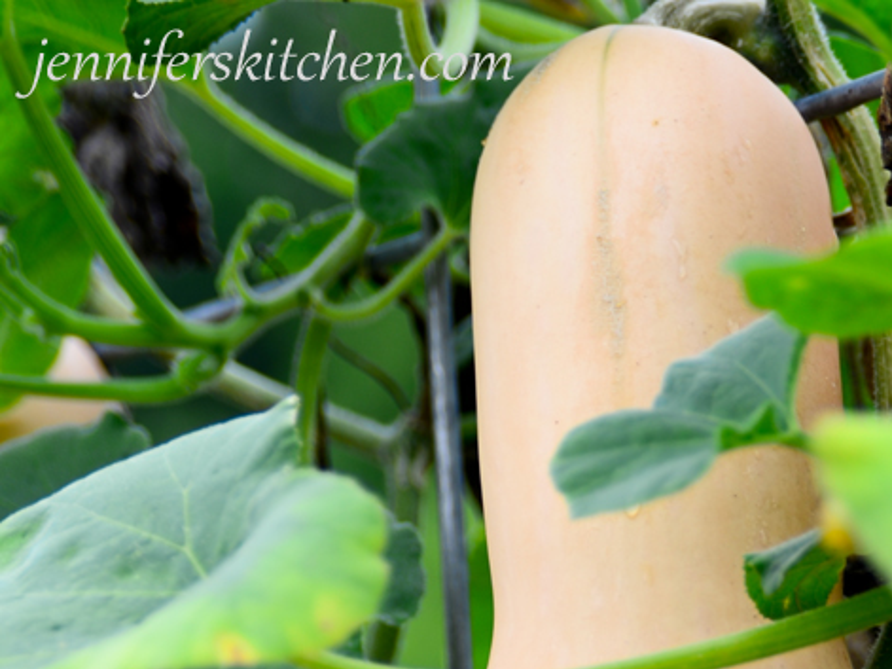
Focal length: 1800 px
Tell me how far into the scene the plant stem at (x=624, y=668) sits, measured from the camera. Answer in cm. 38.9 centimetres
